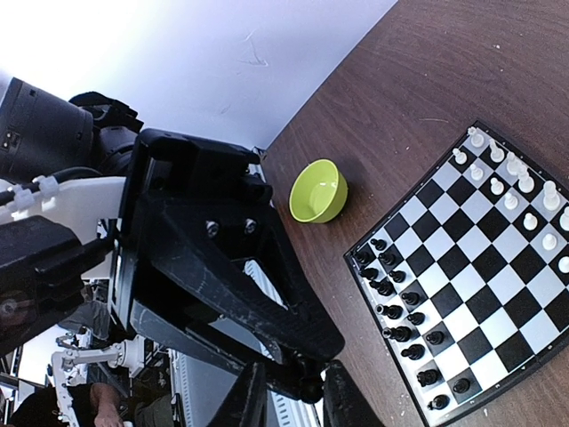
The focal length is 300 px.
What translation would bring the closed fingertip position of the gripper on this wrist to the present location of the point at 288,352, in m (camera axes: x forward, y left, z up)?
(0.016, 0.002, 0.000)

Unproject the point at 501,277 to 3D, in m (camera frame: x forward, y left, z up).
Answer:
(0.258, -0.223, -0.070)

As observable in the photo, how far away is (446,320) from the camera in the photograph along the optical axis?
11.40 inches

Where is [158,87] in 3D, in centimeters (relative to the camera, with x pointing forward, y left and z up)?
(66.4, 32.6, 30.9)

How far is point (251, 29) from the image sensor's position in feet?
2.046

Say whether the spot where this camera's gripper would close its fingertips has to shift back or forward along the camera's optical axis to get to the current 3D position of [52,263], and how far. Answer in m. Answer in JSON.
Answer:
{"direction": "back", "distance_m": 0.020}

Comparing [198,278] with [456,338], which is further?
[456,338]

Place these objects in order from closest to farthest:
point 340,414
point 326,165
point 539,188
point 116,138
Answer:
point 340,414
point 116,138
point 539,188
point 326,165

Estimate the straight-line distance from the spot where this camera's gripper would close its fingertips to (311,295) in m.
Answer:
0.031

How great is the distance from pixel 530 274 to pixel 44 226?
36.4cm

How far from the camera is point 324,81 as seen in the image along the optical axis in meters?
0.764

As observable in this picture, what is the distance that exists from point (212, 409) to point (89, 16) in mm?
938

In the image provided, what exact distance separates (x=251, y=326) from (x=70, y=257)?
0.064 m

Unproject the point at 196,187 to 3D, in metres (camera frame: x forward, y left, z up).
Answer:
(0.128, 0.041, 0.011)

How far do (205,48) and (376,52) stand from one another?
394mm

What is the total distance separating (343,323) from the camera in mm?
417

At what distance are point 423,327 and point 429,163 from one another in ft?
0.750

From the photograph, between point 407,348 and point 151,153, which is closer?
point 151,153

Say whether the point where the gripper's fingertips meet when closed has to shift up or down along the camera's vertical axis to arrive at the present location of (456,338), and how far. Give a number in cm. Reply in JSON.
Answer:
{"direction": "down", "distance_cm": 8.2}

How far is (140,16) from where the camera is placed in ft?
1.734

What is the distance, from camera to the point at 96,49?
1.789 feet

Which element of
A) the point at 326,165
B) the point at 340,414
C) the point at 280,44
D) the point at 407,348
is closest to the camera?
the point at 340,414

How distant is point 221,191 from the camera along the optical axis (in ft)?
0.454

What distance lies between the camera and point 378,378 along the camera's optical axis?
1.111 ft

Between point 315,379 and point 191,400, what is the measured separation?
2.420 feet

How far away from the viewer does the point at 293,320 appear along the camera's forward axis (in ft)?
0.316
